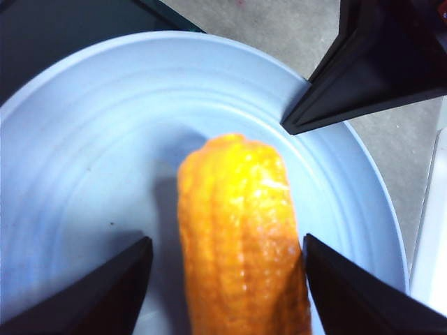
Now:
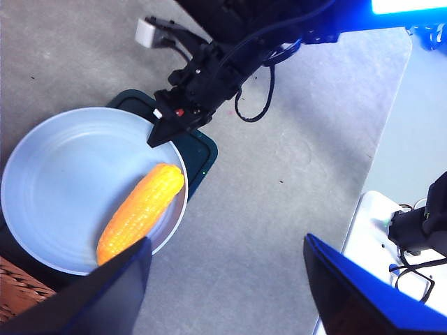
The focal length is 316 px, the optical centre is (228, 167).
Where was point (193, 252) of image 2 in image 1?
hidden
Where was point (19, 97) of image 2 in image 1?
out of view
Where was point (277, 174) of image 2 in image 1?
hidden
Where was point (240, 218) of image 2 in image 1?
hidden
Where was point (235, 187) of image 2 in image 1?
hidden
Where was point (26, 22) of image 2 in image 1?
out of view
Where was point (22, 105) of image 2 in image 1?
out of view
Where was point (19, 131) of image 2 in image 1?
out of view
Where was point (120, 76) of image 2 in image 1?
out of view
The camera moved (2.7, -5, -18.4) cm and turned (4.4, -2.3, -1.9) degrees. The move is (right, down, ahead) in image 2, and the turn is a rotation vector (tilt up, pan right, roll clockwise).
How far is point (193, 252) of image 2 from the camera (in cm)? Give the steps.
In image 1: hidden, so can't triangulate
Estimated depth ≈ 41.1 cm
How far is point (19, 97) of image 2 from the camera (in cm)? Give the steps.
In image 1: out of view, so can't triangulate
Estimated depth ≈ 41.9 cm
